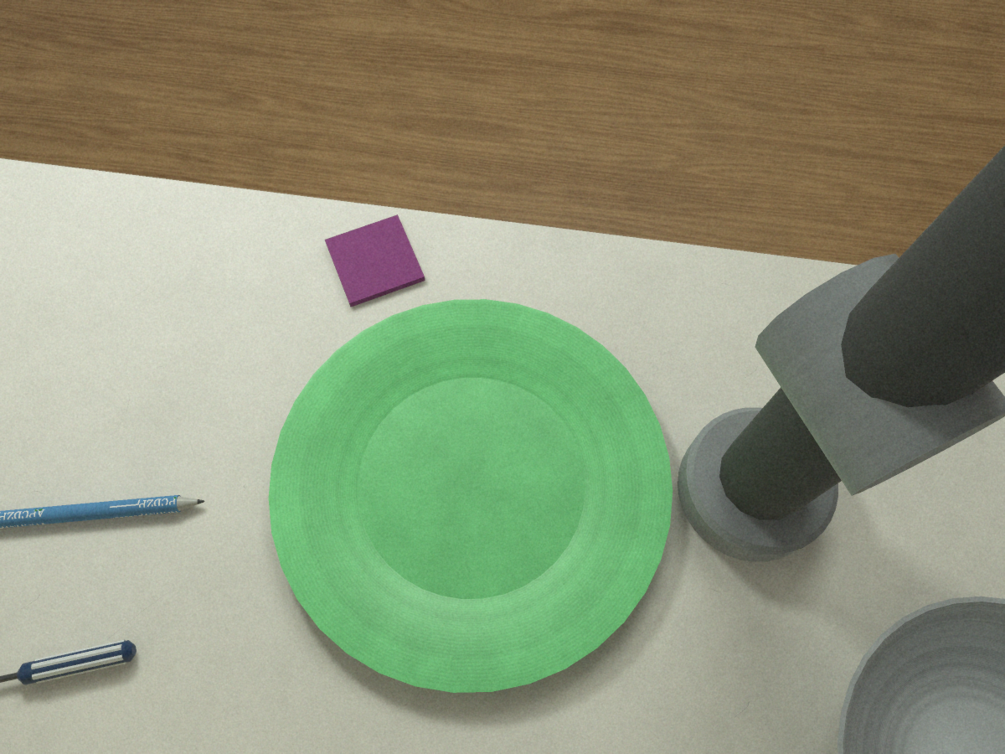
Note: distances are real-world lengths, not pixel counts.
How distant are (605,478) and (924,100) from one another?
1337 millimetres

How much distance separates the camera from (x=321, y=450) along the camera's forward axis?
0.542m

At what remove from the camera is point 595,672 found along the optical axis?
19.73 inches

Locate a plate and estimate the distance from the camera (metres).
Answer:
[470, 495], 0.539 metres

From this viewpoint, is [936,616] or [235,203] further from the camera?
[235,203]

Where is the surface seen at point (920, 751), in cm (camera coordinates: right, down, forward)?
(24.8, 22.2, 48.2)

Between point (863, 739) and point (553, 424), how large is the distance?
264 millimetres

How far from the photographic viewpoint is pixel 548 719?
1.610 feet

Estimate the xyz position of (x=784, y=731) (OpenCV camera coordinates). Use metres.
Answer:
(0.169, 0.213, 0.489)

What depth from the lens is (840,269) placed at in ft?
2.006

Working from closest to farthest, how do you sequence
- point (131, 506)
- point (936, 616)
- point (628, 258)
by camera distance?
point (936, 616)
point (131, 506)
point (628, 258)

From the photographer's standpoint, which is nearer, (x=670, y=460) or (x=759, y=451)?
(x=759, y=451)

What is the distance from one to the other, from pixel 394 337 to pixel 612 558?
21.2cm

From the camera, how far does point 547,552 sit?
1.722ft

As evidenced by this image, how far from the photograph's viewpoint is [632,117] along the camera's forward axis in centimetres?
148.9

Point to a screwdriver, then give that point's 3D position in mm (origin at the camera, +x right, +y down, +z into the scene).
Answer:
[74, 663], at (-257, 172, 489)

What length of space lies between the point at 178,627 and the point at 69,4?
1.532 m

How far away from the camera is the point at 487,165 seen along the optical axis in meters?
1.446

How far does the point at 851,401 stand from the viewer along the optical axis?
0.334 meters
